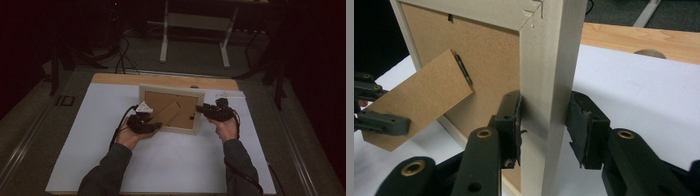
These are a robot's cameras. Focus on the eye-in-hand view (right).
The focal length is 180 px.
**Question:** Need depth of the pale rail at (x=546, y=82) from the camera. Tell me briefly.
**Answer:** The depth is 8.1 cm.

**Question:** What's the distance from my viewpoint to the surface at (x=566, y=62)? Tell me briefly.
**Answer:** I'd say 8.2 cm.

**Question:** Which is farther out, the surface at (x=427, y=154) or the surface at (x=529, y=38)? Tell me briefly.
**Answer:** I'd go with the surface at (x=427, y=154).

